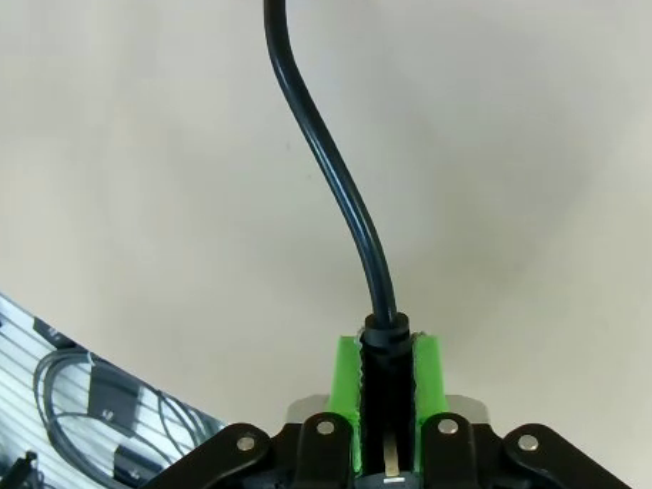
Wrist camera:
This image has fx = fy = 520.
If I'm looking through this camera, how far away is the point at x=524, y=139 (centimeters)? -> About 21 centimeters from the camera.
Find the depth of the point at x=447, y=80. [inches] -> 8 inches from the camera.
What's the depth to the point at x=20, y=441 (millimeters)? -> 616 millimeters or so.
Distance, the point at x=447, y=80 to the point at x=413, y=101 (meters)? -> Estimated: 0.02 meters.
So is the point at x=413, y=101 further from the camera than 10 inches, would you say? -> no
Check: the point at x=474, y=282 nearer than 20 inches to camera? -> yes
